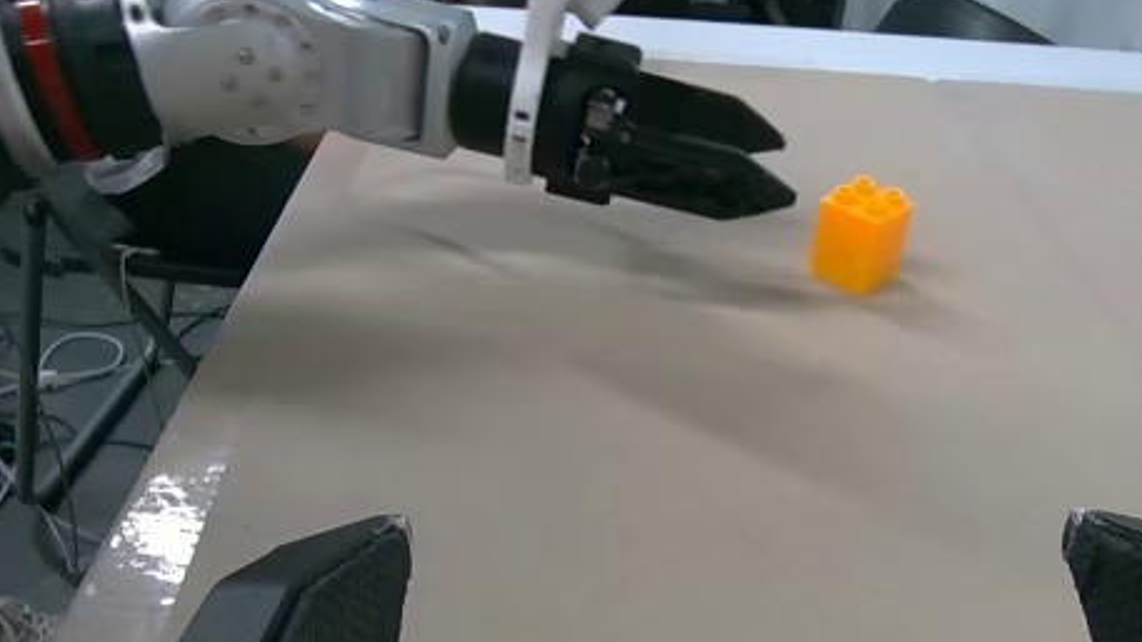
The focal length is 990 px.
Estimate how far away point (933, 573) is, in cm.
30.6
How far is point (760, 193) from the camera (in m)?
0.405
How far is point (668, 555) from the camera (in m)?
0.304
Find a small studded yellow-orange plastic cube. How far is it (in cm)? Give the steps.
Position in the image: (868, 218)
Endpoints: (848, 289), (874, 180)
Size in the image = √((874 - 848)² + (289 - 180)²) = 112 px
Real size ≈ 4.9 cm
Depth = focal length · real size / size in the image = 990 · 4.9 / 112 = 43.3 cm
